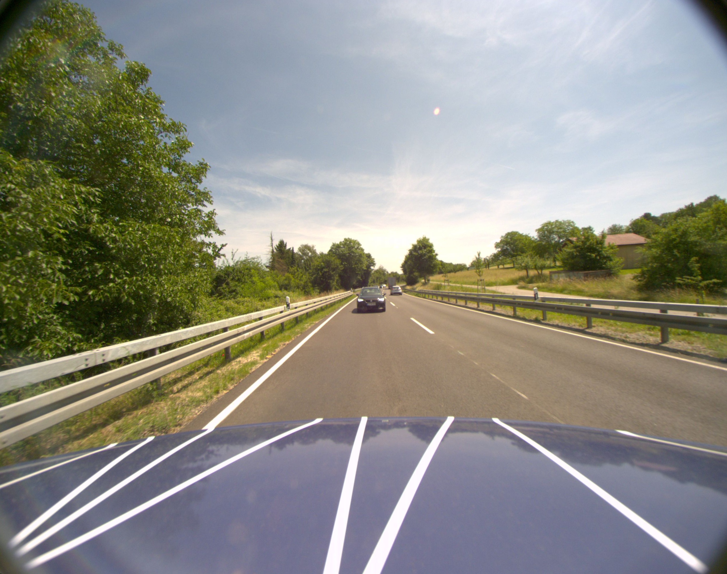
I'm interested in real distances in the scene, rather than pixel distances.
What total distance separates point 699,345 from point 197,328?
17622 millimetres

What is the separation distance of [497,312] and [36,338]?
55.6 ft

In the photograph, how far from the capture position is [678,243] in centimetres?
1732

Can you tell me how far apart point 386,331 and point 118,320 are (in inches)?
372

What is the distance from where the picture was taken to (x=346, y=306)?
21.4 metres

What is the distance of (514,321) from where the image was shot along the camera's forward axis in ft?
36.2

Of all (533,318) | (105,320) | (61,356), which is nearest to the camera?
(61,356)

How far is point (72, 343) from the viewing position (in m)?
6.42

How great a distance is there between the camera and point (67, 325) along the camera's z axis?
6756 mm

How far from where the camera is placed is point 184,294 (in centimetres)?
939

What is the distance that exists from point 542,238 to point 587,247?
49937 mm

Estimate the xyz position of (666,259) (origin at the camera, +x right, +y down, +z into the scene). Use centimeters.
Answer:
(2020, -205, 1709)

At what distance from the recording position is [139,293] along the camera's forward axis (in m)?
7.56

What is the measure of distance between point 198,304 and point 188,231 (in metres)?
3.11

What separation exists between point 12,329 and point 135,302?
2519mm

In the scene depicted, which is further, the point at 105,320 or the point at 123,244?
the point at 105,320

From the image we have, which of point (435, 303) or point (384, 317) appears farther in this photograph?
point (435, 303)

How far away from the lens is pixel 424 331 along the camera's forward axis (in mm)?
9084

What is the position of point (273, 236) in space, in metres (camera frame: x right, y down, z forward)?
(-20.12, -11.80, 56.00)

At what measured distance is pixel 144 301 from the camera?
26.5 feet

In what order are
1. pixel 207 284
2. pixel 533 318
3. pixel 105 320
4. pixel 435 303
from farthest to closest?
pixel 435 303, pixel 533 318, pixel 207 284, pixel 105 320

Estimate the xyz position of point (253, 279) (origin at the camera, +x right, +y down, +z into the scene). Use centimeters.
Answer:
(-1205, -110, 2760)
